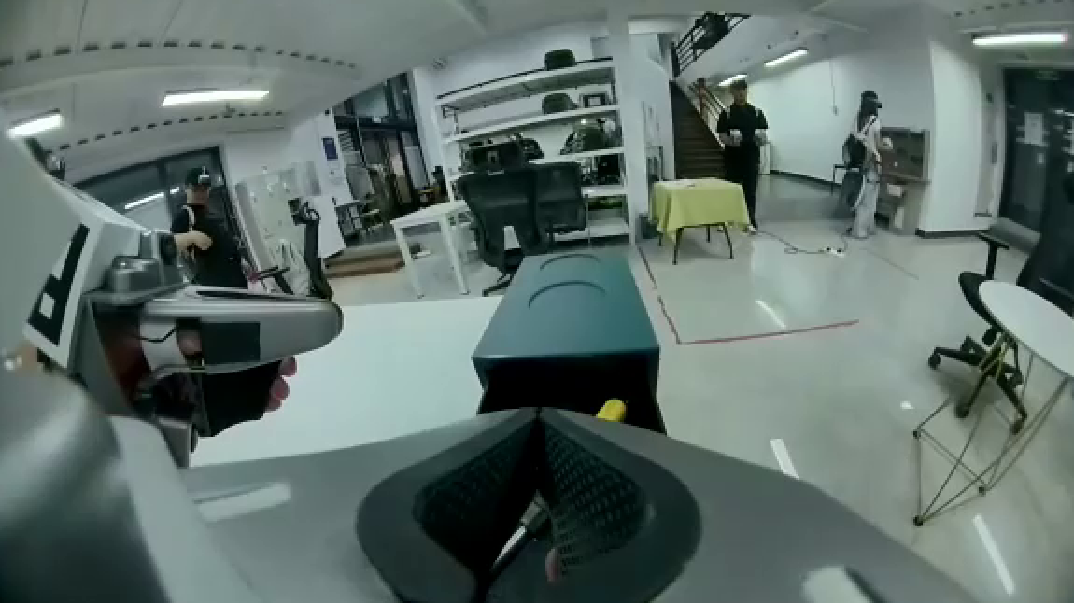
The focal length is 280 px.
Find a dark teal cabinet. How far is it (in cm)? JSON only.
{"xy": [570, 310], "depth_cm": 27.1}
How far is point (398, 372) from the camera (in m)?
0.347
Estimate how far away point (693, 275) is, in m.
2.119
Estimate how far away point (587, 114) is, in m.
2.600
